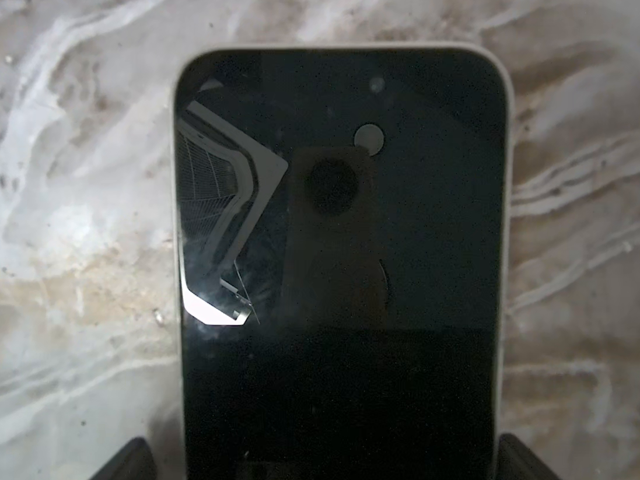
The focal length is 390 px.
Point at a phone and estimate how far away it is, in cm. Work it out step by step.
Location: (341, 154)
Opposite edges: (181, 316), (499, 316)
Size in the image = 499 − 181 = 318 px
Actual size ≈ 6.9 cm
Depth = focal length × actual size ÷ size in the image = 390 × 6.9 ÷ 318 = 8.5 cm
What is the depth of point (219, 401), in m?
0.09
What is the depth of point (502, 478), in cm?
8.9
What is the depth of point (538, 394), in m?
0.10
